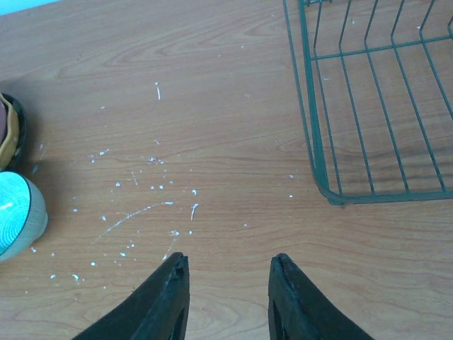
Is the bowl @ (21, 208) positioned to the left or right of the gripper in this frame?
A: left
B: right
A
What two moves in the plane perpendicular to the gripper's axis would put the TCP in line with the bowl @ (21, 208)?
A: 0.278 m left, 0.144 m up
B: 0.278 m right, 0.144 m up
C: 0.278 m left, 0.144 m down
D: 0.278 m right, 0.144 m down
C
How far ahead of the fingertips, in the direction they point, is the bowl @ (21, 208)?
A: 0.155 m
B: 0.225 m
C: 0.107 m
B
